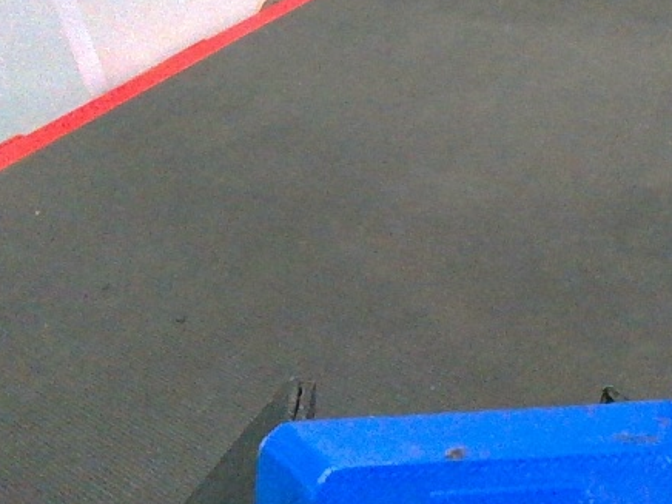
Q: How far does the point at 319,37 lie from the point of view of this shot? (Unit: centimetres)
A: 78.7 centimetres
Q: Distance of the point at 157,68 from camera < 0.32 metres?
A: no
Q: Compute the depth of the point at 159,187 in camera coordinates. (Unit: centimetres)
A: 55.1 centimetres
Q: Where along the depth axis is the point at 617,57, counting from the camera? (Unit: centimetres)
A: 67.3 centimetres
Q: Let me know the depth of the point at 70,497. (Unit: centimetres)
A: 33.0 centimetres
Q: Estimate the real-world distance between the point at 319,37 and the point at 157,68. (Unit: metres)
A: 0.199 metres
